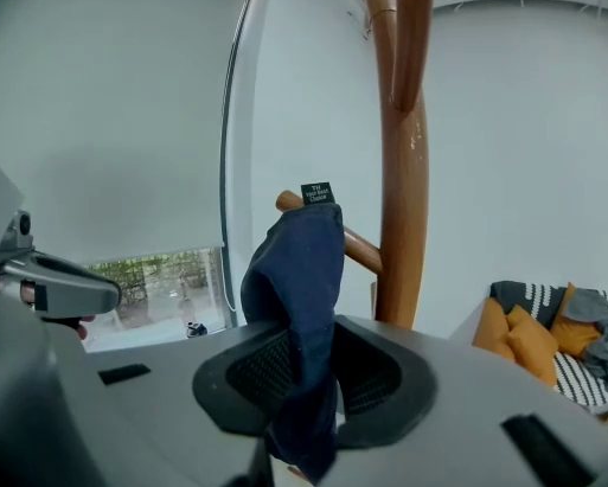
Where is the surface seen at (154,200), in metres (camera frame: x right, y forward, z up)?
(-0.528, 0.522, 0.141)

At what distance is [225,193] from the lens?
2.314 ft

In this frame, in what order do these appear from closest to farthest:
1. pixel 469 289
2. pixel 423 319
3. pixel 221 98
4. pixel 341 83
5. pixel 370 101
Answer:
pixel 221 98
pixel 341 83
pixel 469 289
pixel 370 101
pixel 423 319

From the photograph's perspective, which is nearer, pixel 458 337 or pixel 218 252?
pixel 218 252

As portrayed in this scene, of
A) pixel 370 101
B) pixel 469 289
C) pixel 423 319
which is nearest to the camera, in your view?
pixel 469 289

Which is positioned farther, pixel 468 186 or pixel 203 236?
pixel 468 186

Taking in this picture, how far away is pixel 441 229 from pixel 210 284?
5.044 ft

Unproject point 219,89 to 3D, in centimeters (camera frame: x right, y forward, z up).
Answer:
(-38.0, 58.8, 66.5)

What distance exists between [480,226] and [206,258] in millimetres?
1708

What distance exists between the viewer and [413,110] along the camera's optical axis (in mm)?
93

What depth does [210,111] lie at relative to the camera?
1.938 feet

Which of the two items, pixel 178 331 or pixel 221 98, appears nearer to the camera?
pixel 221 98

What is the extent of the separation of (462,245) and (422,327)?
0.708 meters

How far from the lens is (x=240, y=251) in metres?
0.677

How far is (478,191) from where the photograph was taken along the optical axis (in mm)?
819

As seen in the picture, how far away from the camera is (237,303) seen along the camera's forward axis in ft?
2.628

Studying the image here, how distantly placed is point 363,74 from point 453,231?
52.27 inches

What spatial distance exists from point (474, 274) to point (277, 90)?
59.74 inches

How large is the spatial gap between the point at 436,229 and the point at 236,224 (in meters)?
1.235

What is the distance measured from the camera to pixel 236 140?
0.608 metres

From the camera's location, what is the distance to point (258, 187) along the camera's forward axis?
56.8 centimetres

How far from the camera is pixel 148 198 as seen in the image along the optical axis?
0.506 metres

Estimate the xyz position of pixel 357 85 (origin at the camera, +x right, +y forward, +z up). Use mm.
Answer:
(350, 922, 1062)
